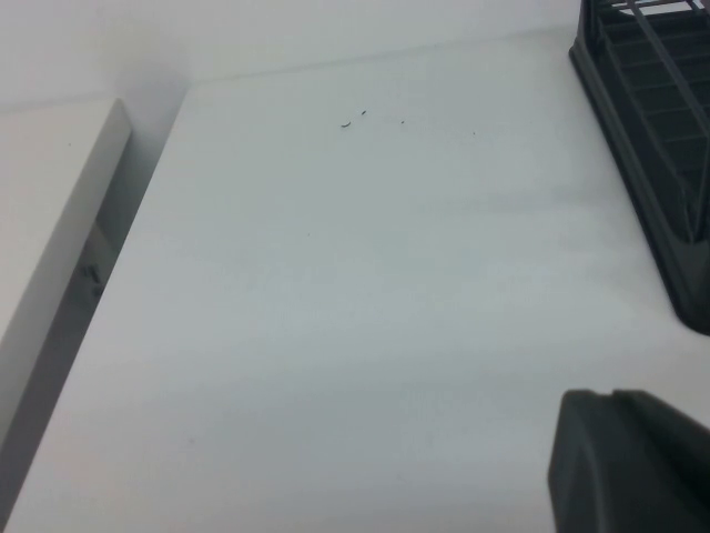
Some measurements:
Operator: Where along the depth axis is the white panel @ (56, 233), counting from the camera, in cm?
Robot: 46.0 cm
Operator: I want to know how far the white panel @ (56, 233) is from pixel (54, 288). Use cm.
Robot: 4.0 cm
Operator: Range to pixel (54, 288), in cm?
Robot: 44.6 cm
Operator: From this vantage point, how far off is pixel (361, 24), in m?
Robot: 0.549 m
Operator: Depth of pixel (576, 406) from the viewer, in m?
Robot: 0.104 m
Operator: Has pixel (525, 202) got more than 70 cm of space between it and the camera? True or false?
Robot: false
